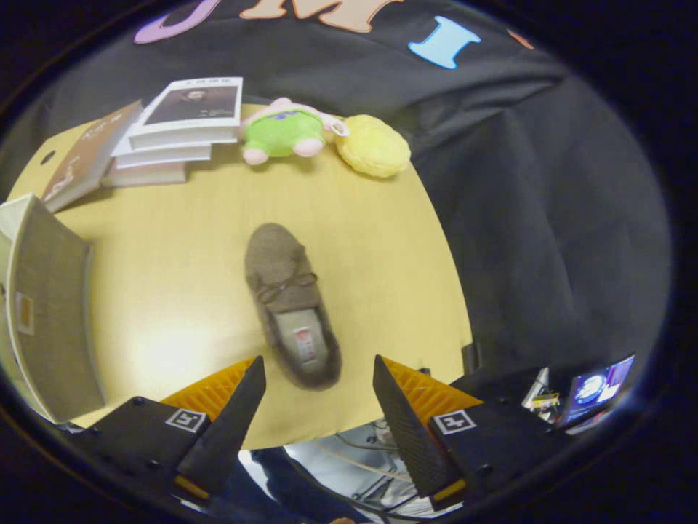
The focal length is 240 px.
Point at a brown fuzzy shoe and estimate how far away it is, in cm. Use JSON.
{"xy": [291, 302], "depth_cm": 24.4}
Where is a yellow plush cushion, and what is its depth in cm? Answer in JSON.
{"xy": [374, 145], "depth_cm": 41.0}
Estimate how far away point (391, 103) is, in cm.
57.0
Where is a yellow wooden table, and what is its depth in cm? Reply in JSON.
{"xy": [163, 291], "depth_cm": 26.2}
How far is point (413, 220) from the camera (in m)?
0.482
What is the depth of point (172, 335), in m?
0.246
